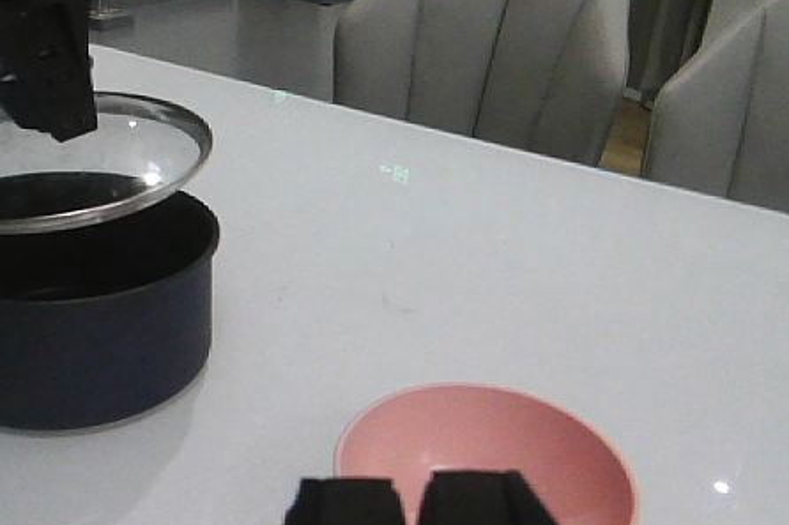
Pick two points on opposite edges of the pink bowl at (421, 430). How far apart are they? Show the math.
True size ~ 13.6 cm
Opposite edges: (340, 439), (636, 492)
Size in pixels = sqrt((636 - 340)**2 + (492 - 439)**2) = 301 px
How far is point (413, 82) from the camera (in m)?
1.460
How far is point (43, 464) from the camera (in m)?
0.449
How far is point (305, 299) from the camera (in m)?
0.624
